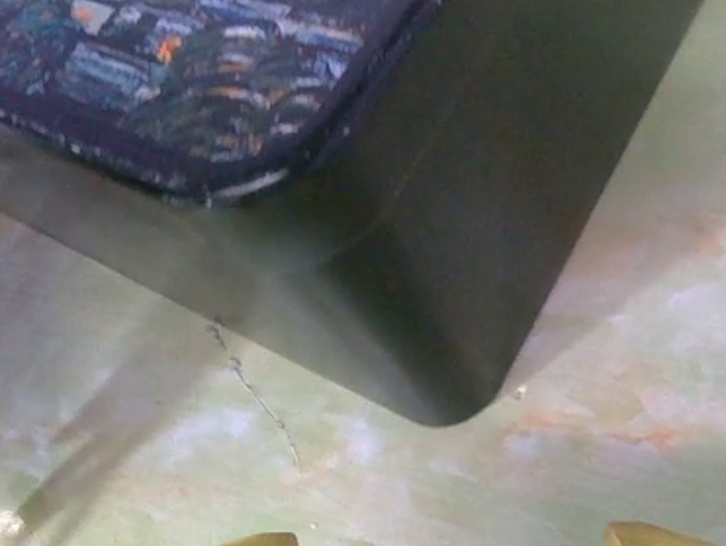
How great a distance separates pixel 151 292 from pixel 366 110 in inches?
4.88

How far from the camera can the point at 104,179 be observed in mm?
91

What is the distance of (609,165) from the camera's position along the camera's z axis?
158 millimetres

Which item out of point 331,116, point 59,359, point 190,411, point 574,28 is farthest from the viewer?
point 59,359

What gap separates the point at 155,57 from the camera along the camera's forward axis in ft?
0.305

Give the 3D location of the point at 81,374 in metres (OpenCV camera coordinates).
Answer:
(-0.066, 0.024, 0.187)

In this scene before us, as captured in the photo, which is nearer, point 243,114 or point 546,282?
point 243,114

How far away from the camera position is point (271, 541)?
88 mm

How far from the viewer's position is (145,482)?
0.547ft

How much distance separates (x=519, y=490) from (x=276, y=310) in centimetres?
5.6

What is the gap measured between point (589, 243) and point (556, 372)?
0.029 metres

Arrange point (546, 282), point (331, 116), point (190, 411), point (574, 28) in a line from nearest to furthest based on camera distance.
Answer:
point (331, 116)
point (574, 28)
point (546, 282)
point (190, 411)

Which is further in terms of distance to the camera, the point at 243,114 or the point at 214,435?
the point at 214,435

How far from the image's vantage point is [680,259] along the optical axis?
14.6 centimetres

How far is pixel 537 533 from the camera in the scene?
133 mm

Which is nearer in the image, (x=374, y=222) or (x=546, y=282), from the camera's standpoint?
(x=374, y=222)

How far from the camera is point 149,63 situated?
0.304 feet

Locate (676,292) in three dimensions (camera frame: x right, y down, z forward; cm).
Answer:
(6.1, 0.4, 14.3)

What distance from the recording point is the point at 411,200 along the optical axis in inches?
3.86

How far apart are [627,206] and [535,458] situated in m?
0.057

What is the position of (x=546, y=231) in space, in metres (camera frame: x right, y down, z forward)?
(0.034, -0.008, 0.140)

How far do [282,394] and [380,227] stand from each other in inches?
3.14

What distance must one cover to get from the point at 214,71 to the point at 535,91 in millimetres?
52
